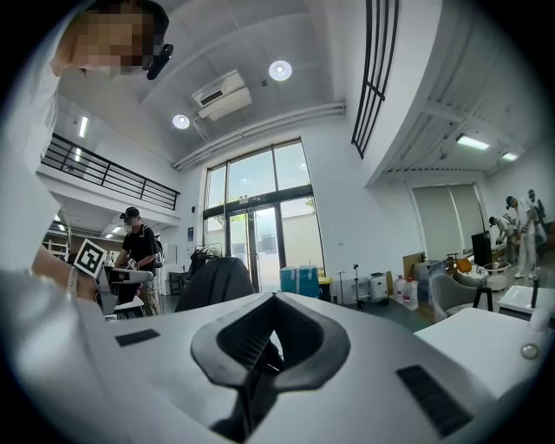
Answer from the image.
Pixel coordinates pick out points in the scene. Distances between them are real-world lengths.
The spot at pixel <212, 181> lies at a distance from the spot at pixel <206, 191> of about 0.39 m.
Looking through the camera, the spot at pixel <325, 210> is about 2.69 m away.
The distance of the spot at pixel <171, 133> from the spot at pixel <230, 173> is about 2.77 m.
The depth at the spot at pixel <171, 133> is 3.21 m.
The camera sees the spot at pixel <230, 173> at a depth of 3.88 m.
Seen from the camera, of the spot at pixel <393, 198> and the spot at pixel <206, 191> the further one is the spot at pixel <206, 191>.
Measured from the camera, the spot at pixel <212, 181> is 4.00 m away.
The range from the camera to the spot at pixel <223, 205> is 3.57 m.
